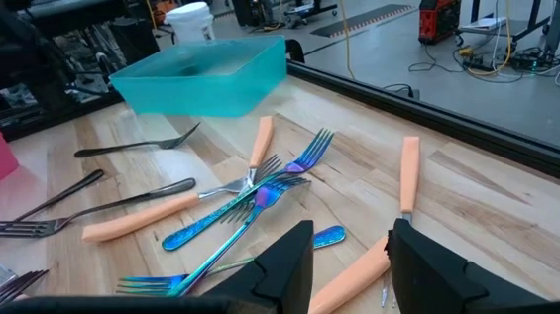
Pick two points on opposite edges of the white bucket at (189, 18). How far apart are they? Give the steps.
Real span ≈ 43.4 cm
Opposite edges: (170, 24), (212, 20)
Span in the image = sqrt((212 - 170)^2 + (24 - 20)^2) = 42 px
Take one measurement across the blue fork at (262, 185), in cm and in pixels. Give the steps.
Real span ≈ 21.1 cm
Opposite edges: (171, 250), (332, 137)
Span in the image = sqrt((332 - 171)^2 + (250 - 137)^2) = 197 px
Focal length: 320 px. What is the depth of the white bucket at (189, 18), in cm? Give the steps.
Distance from the camera = focal length * real span / span in the image = 320 * 43.4 / 42 = 330.7 cm
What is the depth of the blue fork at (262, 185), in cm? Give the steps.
Distance from the camera = focal length * real span / span in the image = 320 * 21.1 / 197 = 34.3 cm
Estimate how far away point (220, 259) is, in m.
0.27
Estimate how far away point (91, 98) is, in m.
0.63
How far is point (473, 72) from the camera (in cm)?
265.8
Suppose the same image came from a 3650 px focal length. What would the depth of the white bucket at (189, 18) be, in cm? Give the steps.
Distance from the camera = focal length * real span / span in the image = 3650 * 43.4 / 42 = 3771.7 cm
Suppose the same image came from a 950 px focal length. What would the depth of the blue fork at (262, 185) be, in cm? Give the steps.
Distance from the camera = focal length * real span / span in the image = 950 * 21.1 / 197 = 101.8 cm
